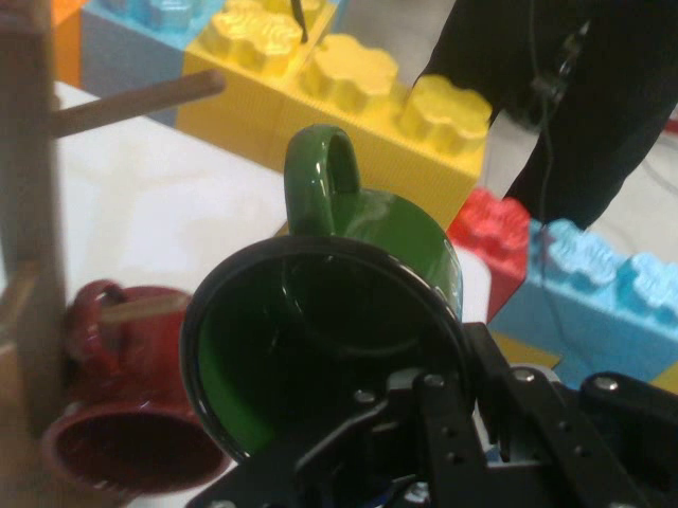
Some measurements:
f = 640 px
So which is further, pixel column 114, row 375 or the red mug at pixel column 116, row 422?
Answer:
red mug at pixel column 116, row 422
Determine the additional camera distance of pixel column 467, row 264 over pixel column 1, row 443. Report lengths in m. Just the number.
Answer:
0.238
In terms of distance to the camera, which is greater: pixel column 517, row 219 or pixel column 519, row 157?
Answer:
pixel column 519, row 157
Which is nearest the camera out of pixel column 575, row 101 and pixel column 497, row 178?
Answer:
pixel column 575, row 101
